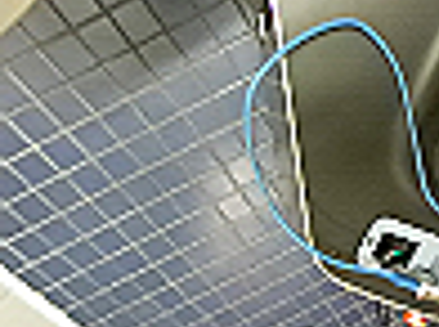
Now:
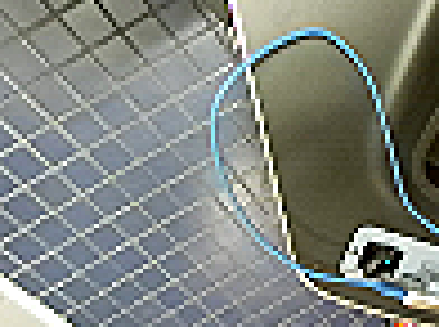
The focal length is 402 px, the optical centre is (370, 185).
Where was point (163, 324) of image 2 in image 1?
[159, 324]
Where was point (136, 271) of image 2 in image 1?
[137, 272]
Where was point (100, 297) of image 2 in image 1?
[101, 295]
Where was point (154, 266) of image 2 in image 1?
[153, 269]
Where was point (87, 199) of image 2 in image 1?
[92, 203]
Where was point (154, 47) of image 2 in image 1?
[166, 64]
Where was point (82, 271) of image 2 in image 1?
[85, 270]
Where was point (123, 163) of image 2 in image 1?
[128, 171]
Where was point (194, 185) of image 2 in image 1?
[197, 194]
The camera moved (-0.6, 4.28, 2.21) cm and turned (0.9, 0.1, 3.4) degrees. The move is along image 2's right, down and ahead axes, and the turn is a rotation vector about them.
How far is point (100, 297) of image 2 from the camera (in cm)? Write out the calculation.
In image 1: (101, 295)
Lens distortion: small
Corrected for the turn = (101, 295) rotated by (-0.9, -0.1, -3.4) degrees = (106, 318)
Shift in y = 318 − 297 = 21 px
Pixels from centre = 318 − 185 = 133 px
Depth = (focal length × move down − pixels from centre × move ahead) ÷ shift = (402 × 4.28 − 133 × 2.21) ÷ 21 = (1720.56 − 293.93) ÷ 21 = 1426.63 ÷ 21 = 67.9 cm
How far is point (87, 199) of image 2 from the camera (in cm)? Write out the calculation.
In image 1: (92, 203)
Lens distortion: small
Corrected for the turn = (92, 203) rotated by (-0.9, -0.1, -3.4) degrees = (92, 226)
Shift in y = 226 − 199 = 27 px
Pixels from centre = 226 − 185 = 41 px
Depth = (focal length × move down − pixels from centre × move ahead) ÷ shift = (402 × 4.28 − 41 × 2.21) ÷ 27 = (1720.56 − 90.61) ÷ 27 = 1629.95 ÷ 27 = 60.4 cm
